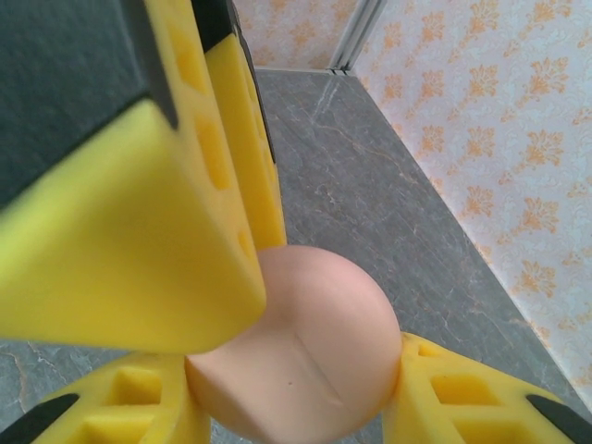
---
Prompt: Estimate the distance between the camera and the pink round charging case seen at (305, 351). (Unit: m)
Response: 0.07 meters.

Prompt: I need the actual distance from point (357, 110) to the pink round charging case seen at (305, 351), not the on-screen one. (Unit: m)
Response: 0.67 meters.

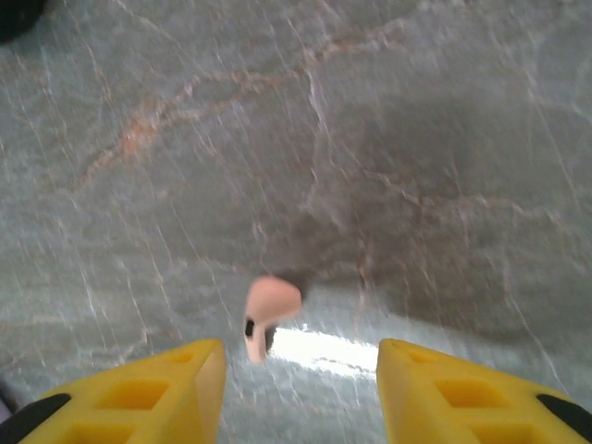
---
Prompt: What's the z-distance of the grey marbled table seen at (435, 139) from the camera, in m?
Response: 0.09 meters.

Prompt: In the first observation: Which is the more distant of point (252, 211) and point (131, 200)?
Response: Point (252, 211).

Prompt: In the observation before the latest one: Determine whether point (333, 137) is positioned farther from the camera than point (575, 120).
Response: Yes.

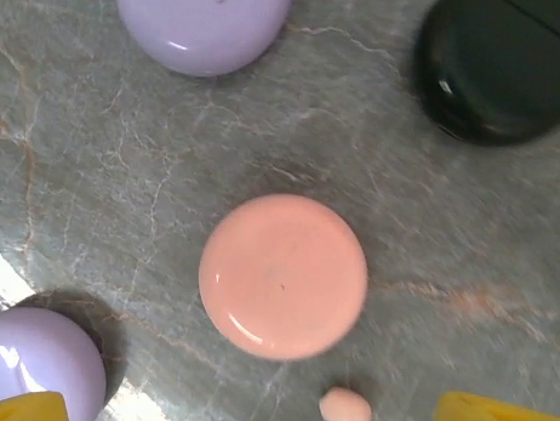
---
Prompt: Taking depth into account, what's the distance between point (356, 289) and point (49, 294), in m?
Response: 0.10 meters.

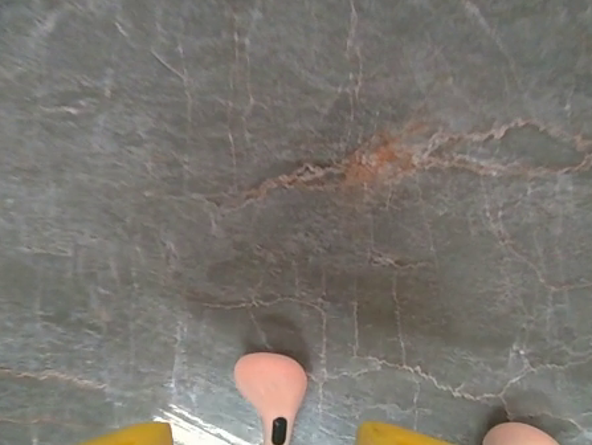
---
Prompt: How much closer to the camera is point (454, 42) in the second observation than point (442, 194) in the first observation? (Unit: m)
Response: 0.56 meters.

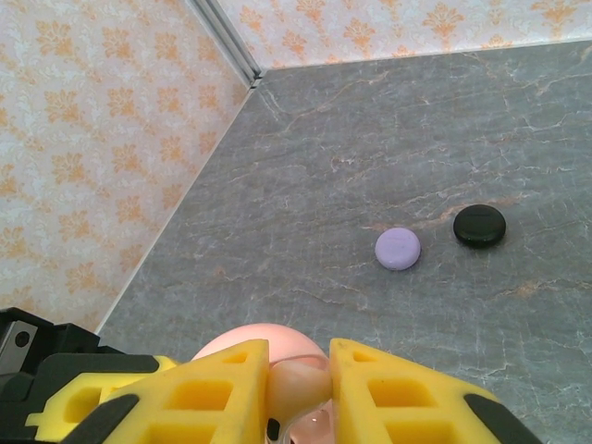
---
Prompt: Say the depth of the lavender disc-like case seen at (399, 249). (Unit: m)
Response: 0.39 meters.

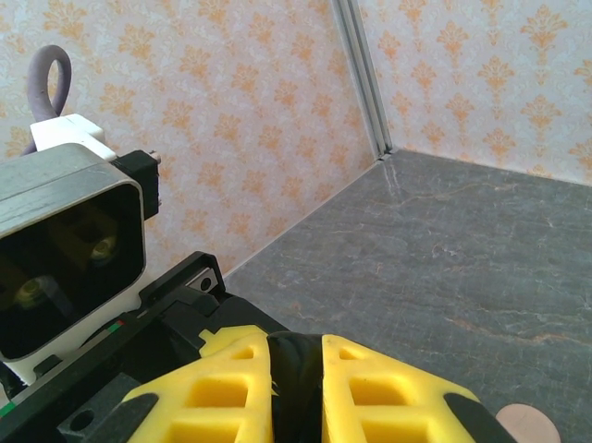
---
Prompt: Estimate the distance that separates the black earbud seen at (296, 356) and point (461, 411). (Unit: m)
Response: 0.04 meters.

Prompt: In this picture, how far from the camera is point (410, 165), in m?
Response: 0.76 meters.

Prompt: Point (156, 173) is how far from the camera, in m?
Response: 0.12 meters.

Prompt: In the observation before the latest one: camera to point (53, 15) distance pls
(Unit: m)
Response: 0.53 meters.

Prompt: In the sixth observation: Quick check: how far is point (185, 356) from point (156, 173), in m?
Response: 0.06 meters.

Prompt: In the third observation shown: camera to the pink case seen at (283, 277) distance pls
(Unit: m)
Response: 0.13 meters.

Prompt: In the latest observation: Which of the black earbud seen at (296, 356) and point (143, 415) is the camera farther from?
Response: The black earbud seen at (296, 356).

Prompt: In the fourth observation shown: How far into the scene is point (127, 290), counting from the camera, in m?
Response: 0.12 meters.

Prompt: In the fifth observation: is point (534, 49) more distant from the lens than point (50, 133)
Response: No.

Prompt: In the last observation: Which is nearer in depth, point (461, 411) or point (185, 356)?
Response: Point (461, 411).

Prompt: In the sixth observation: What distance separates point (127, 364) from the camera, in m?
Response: 0.12 meters.

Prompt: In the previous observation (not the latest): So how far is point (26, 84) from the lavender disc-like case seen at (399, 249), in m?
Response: 0.57 meters.

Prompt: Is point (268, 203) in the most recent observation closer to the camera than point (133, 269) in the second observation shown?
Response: No.

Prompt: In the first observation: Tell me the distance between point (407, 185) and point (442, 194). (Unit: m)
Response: 0.08 meters.

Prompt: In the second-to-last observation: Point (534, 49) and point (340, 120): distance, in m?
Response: 0.28 meters.

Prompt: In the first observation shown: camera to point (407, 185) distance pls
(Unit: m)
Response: 0.61 meters.

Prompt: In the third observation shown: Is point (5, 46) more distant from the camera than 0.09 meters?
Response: Yes.

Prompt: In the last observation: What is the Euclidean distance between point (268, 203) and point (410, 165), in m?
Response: 0.31 meters.

